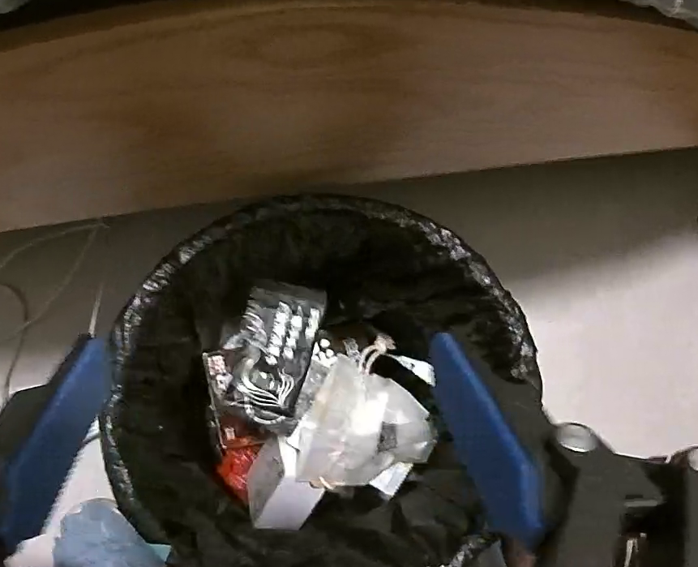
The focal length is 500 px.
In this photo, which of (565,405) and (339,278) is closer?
(339,278)

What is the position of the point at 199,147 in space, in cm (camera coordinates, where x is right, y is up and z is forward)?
(-7.9, 7.2, 25.0)

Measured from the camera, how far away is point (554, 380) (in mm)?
597

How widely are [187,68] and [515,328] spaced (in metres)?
0.260

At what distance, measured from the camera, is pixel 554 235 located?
2.128ft

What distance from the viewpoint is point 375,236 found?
35.2cm

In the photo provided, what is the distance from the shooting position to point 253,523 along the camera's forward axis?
381 millimetres

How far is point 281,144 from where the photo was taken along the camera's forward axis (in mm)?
269

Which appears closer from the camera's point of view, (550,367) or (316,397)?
(316,397)

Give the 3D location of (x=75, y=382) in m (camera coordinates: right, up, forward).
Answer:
(-0.056, -0.023, 0.093)

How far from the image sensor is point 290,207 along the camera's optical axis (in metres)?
0.323

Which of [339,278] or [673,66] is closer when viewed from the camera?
[673,66]

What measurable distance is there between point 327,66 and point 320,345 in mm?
270

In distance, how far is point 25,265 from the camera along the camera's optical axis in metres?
0.505

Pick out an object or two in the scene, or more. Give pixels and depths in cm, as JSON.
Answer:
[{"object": "crinkled black plastic bag", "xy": [495, 324], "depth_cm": 33.9}]

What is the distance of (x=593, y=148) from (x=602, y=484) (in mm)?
376

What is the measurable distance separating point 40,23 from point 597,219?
28.31 inches

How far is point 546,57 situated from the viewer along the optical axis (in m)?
0.240
